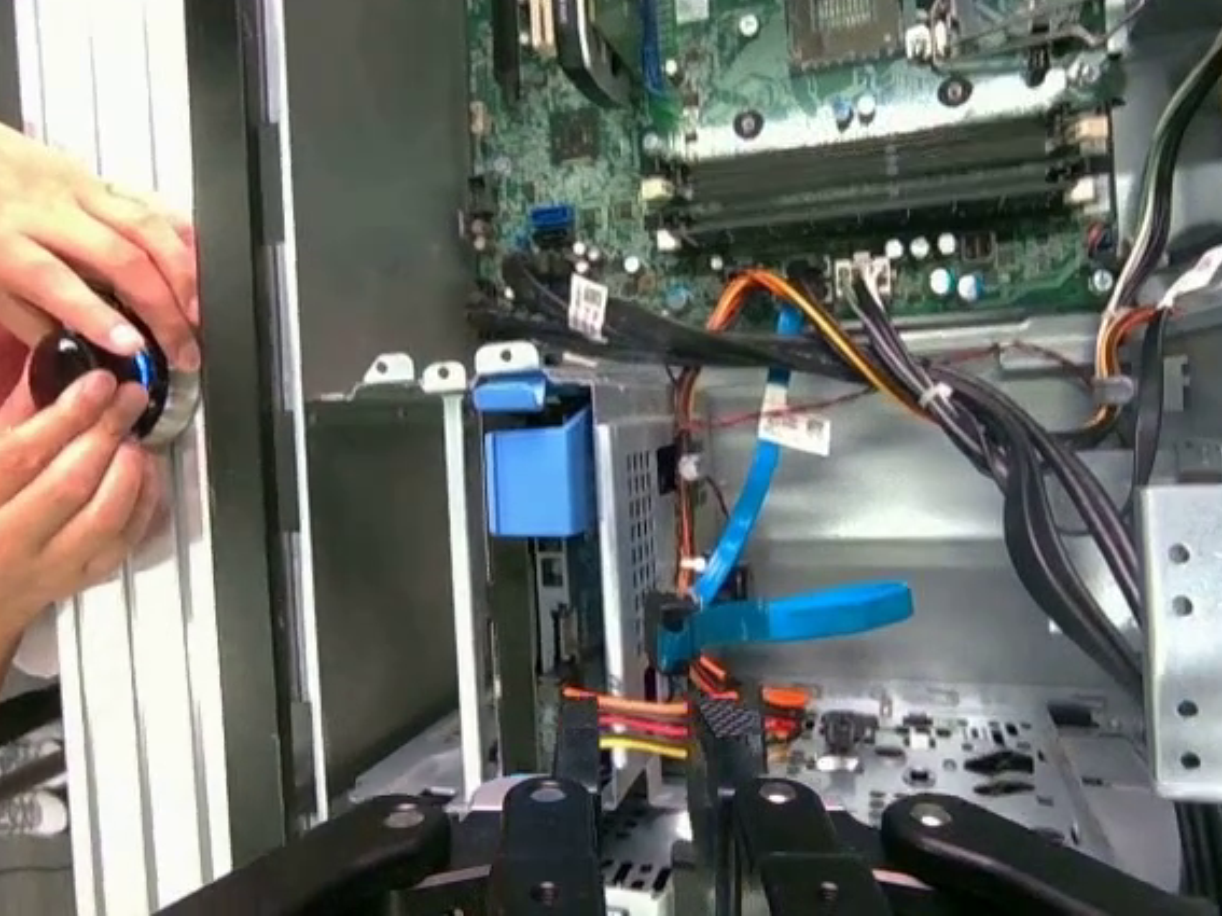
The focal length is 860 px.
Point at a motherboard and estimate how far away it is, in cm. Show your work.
Location: (809, 80)
Edges: (473, 101), (1113, 101)
Apparent size = 1113 - 473 = 640 px
True size ≈ 24.7 cm
Depth = focal length · true size / apparent size = 860 · 24.7 / 640 = 33.2 cm
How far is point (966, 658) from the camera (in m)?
0.33
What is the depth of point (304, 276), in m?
0.24
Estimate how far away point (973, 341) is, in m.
0.31
